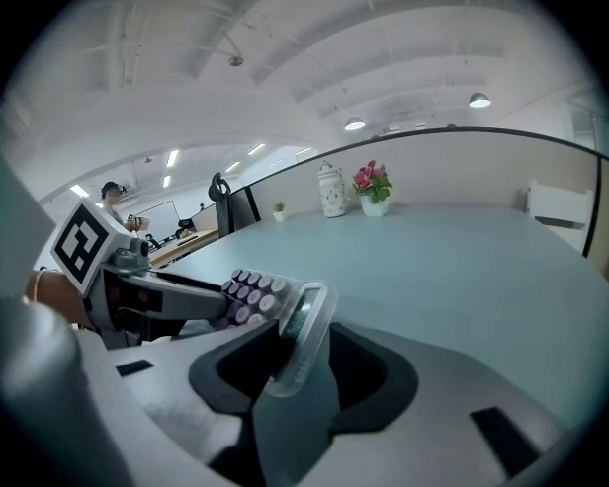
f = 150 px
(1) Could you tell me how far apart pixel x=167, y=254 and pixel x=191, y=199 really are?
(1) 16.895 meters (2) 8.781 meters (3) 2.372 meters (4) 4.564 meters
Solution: (4) 4.564 meters
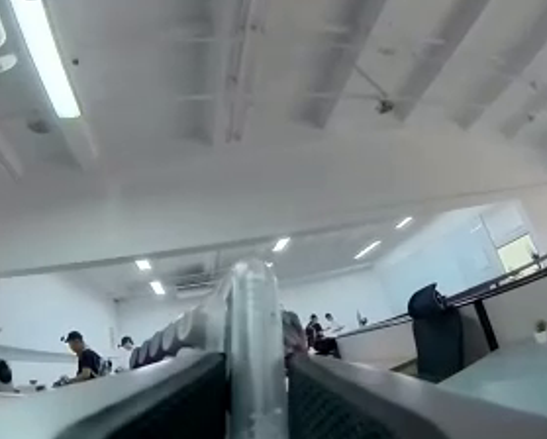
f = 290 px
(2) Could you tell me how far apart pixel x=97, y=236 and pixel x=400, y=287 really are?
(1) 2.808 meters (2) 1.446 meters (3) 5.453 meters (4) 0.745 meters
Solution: (3) 5.453 meters
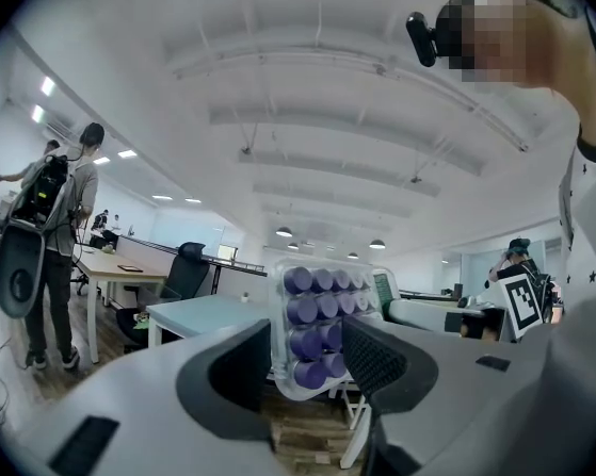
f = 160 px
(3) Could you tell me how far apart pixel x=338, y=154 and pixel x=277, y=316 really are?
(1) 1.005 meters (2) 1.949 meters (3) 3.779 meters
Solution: (3) 3.779 meters
